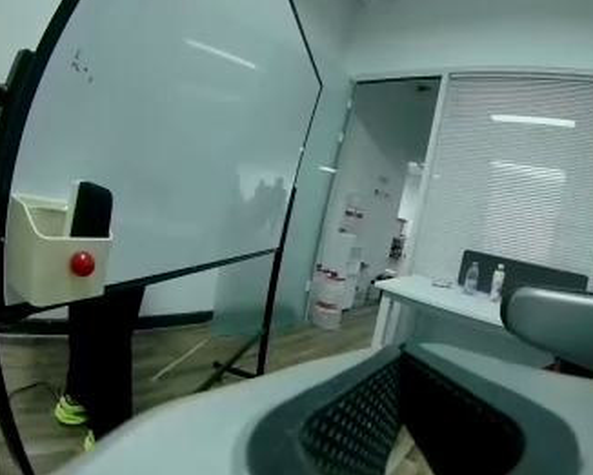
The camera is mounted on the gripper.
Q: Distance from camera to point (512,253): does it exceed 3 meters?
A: No.
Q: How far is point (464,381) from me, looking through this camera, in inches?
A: Estimated at 3 inches.
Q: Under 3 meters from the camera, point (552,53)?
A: Yes.
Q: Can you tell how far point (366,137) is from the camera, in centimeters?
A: Maybe 290 centimeters.
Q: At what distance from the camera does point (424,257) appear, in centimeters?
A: It's roughly 182 centimeters from the lens.
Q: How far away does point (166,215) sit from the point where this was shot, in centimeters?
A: Roughly 63 centimeters.
